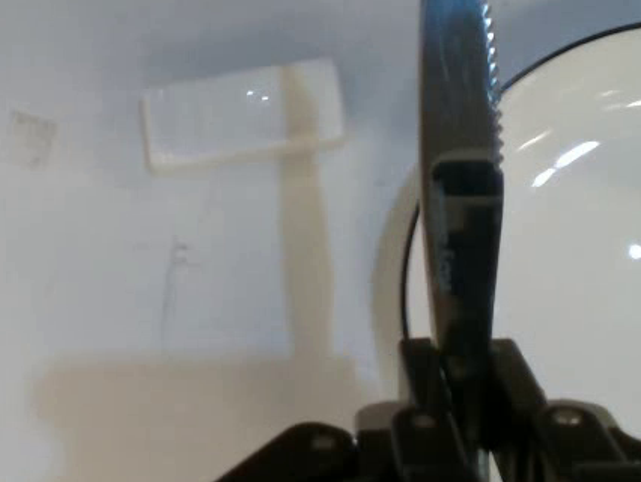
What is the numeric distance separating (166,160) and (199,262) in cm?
4.1

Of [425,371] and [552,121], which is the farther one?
[552,121]

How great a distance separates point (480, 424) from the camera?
6.76 inches

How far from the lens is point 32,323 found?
348 mm

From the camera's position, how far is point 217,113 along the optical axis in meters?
0.334

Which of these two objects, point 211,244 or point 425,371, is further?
point 211,244

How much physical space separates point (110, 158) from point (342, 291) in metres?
0.104

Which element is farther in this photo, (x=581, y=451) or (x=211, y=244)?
(x=211, y=244)

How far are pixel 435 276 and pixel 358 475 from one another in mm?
48

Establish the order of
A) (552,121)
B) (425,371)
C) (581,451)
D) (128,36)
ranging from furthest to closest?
(128,36)
(552,121)
(425,371)
(581,451)

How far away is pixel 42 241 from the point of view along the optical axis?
35.0 centimetres

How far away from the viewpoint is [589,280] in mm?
332

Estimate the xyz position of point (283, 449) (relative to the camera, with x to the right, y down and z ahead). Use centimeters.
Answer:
(-0.5, 3.0, 13.2)

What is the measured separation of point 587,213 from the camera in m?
0.333

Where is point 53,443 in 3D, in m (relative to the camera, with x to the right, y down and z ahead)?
(-0.101, 0.077, 0.343)

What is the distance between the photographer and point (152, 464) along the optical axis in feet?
1.114

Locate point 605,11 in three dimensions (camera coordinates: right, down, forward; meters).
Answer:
(0.105, -0.085, 0.341)

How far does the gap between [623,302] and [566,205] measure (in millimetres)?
40

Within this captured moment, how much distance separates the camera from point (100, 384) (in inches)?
13.53

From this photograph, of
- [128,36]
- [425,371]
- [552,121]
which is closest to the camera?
[425,371]

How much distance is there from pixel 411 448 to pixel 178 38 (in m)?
0.258

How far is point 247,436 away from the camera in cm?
33.8

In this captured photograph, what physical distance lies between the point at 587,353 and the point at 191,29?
7.54 inches
